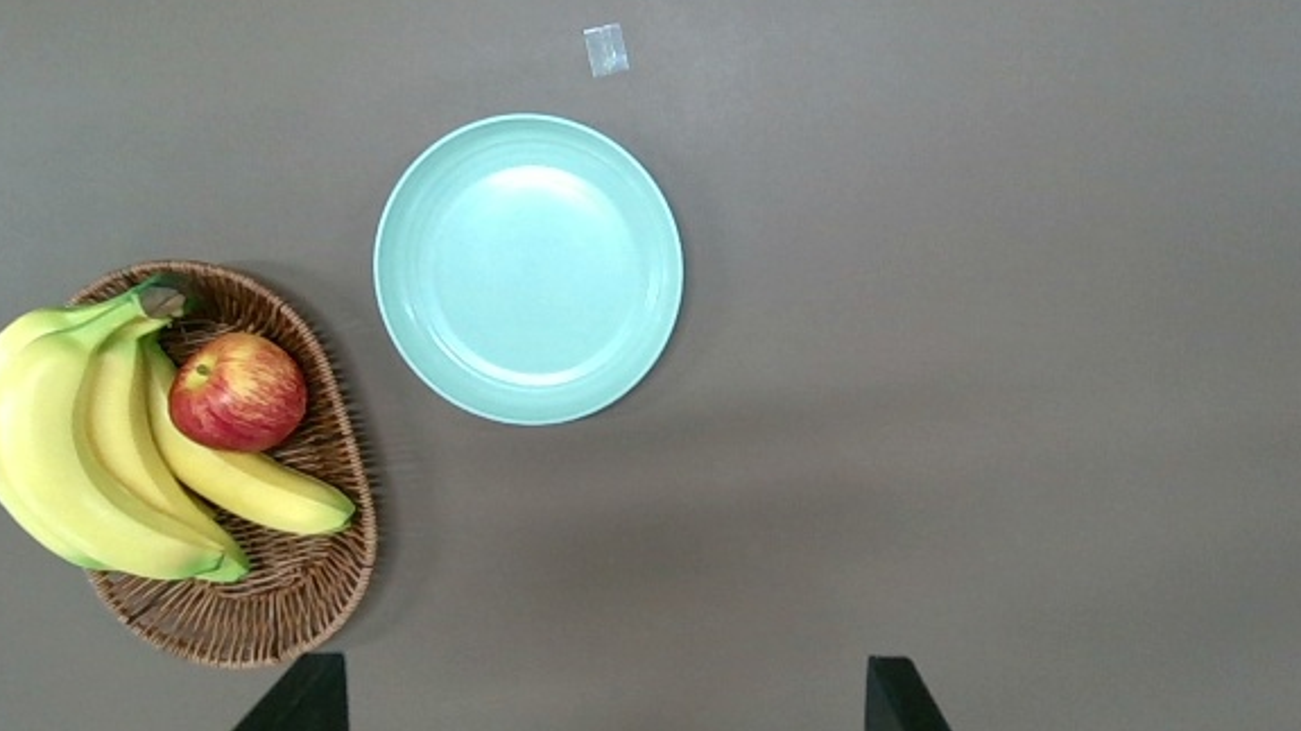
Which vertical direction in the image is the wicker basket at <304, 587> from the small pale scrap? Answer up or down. down
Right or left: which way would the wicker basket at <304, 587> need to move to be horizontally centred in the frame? right
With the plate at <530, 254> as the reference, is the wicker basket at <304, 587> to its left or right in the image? left
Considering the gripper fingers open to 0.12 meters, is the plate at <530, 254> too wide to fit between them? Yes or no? Yes
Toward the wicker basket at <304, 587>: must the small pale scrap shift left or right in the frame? left
